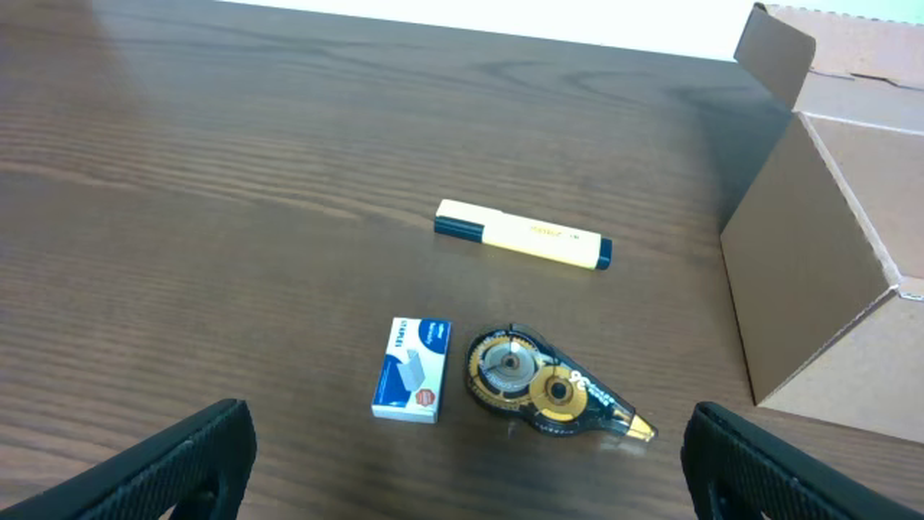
to reach the highlighter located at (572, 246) do the jaws go right? Write 1 for yes and 0 for no.
Answer: 1
Estimate depth: the highlighter.
Answer: 30.1 cm
